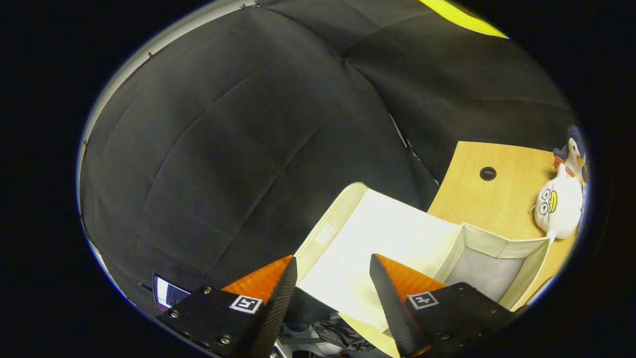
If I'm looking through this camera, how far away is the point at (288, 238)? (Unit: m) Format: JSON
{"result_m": 0.693}
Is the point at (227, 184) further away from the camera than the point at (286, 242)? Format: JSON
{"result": false}
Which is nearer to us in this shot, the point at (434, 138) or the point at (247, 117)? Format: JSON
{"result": "point at (247, 117)"}
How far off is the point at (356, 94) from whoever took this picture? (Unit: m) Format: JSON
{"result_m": 0.670}
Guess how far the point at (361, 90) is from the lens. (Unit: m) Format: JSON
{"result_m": 0.672}
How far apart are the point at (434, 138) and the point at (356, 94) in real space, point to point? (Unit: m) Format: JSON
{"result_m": 0.430}
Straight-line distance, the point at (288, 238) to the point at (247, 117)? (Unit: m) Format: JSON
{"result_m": 0.569}
